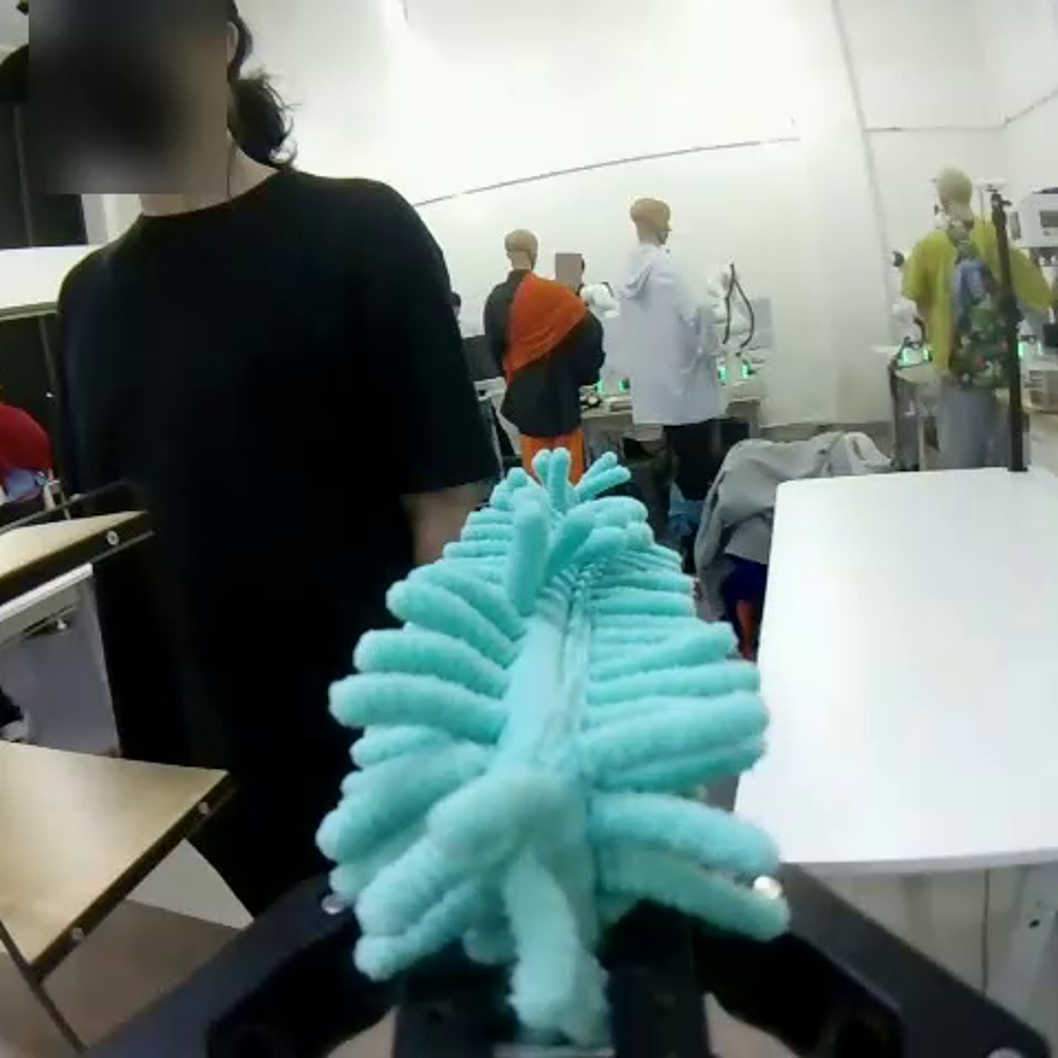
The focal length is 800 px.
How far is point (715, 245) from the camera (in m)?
4.782
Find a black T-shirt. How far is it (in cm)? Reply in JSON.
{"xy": [265, 373], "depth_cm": 59.8}
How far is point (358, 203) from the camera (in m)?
0.616
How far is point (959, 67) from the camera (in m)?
4.079
